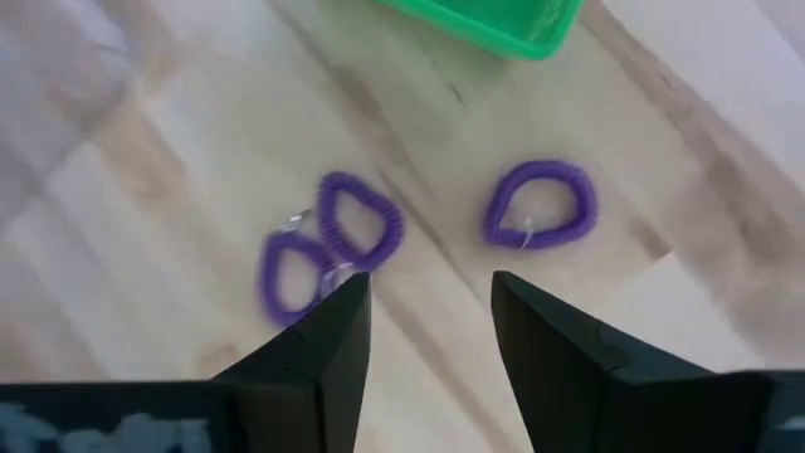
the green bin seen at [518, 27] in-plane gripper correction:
Right by 4cm, up by 8cm
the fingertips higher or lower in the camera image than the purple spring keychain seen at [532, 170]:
Lower
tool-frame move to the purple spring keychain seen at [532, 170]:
Right by 5cm, up by 1cm, forward by 10cm
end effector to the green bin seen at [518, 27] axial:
12cm
